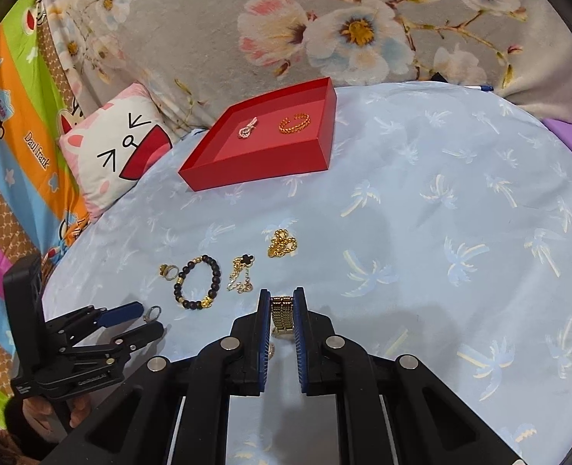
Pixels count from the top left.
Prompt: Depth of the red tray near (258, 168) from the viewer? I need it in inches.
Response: approx. 12.6 in

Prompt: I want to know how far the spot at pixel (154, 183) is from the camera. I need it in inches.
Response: approx. 20.6 in

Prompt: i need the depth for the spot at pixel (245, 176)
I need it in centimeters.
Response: approx. 33.7 cm

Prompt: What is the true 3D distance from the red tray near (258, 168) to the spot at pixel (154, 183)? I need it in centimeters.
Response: approx. 35.7 cm

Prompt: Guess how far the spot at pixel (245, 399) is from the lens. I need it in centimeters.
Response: approx. 13.5 cm

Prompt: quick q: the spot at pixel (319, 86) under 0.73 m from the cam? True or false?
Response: true

